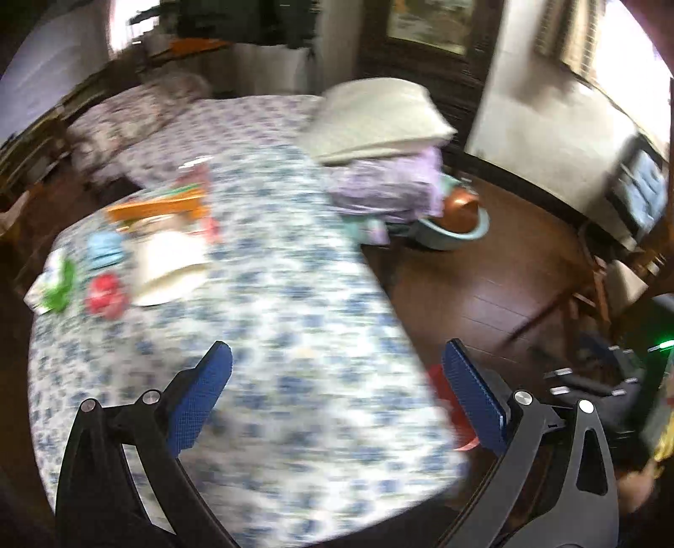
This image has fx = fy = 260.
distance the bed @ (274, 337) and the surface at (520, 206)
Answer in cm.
About 161.2 cm, straight-line.

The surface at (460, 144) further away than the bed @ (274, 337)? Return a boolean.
true

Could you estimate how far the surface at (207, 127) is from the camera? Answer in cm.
Maybe 92.6 cm.

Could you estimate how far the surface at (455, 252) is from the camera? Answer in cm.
Around 97.6 cm.

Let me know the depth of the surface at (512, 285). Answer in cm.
Roughly 90.5 cm from the viewpoint.

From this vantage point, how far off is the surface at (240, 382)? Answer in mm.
Somewhere near 186 mm.

